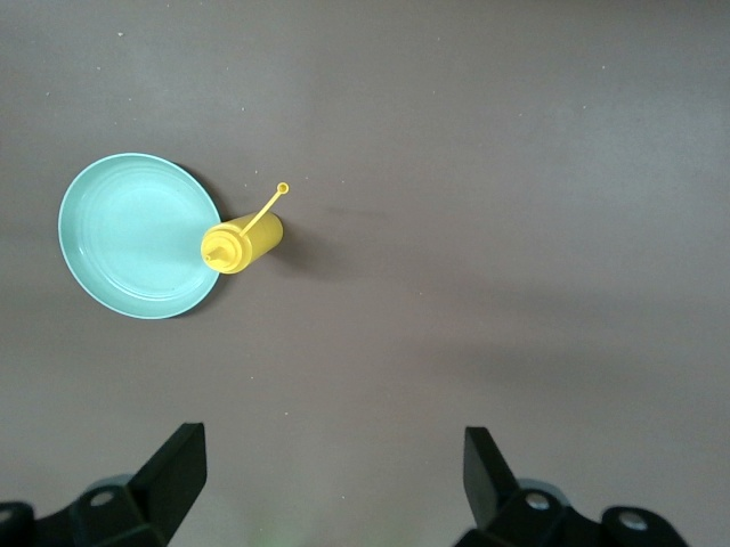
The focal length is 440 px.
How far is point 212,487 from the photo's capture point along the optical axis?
62.3cm

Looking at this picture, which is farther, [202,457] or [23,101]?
[23,101]

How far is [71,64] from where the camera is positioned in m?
0.500

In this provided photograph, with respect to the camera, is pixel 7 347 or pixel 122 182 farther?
pixel 7 347

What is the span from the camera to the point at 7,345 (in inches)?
22.90

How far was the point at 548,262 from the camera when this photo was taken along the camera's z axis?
1.761ft

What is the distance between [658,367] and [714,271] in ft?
0.446

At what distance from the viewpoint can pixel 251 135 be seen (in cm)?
51.3

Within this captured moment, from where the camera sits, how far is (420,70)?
0.493 meters

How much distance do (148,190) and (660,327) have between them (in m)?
0.654

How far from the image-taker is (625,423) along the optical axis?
0.582 m

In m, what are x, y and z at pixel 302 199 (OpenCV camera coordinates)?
(-0.078, -0.090, 0.528)

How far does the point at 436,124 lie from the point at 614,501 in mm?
566

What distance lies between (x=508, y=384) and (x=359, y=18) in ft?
1.559

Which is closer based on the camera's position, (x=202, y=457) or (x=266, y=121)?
(x=202, y=457)

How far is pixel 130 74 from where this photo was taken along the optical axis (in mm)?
501

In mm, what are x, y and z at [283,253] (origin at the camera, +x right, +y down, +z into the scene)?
(-104, -27, 543)

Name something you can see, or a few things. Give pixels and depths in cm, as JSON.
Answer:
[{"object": "green plate", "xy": [130, 245], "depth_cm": 54.1}]
